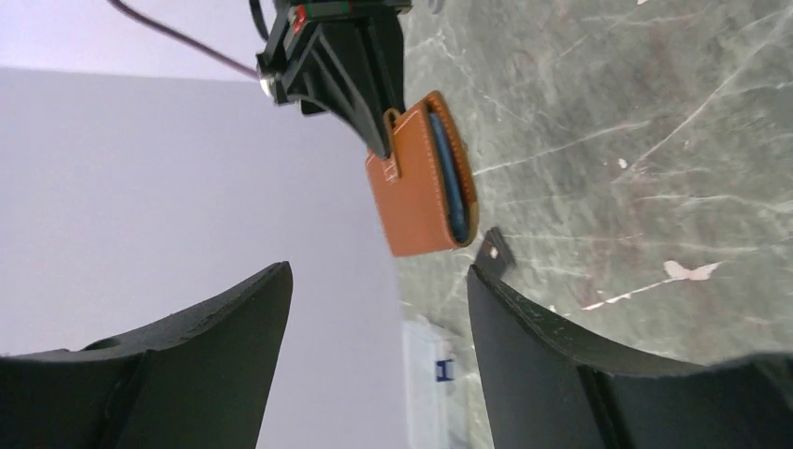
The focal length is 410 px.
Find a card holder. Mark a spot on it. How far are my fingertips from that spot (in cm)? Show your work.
Where the fingertips would meet: at (378, 274), depth ≈ 14.9 cm
Card holder: at (420, 180), depth ≈ 20.8 cm
Ahead = object depth - fingertip depth = 20.8 - 14.9 = 5.9 cm
Right of the fingertips ≈ 1.9 cm
Down from the fingertips ≈ -4.1 cm
Straight-line distance = sqrt(ahead^2 + right^2 + down^2) = sqrt(5.9^2 + 1.9^2 + (-4.1)^2) = 7.4 cm
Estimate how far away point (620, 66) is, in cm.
27.8
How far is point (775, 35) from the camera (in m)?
0.19
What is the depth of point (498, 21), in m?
0.42
